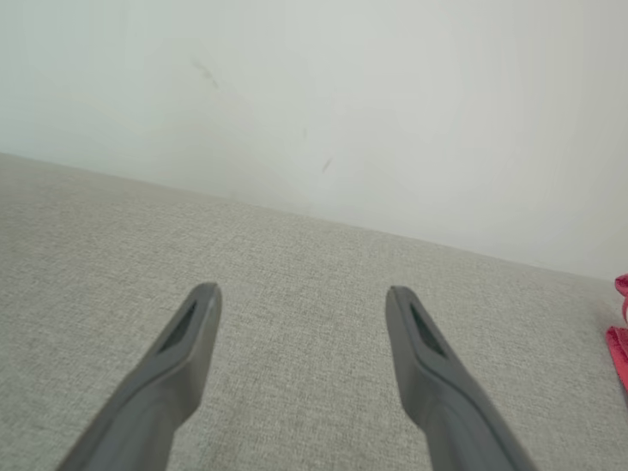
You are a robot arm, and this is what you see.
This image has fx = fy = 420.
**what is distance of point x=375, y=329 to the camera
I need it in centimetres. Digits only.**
22

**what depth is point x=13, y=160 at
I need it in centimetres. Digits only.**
37

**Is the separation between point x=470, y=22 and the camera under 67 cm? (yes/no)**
Yes.

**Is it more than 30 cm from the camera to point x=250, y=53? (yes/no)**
Yes.

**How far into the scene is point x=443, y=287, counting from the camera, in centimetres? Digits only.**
27

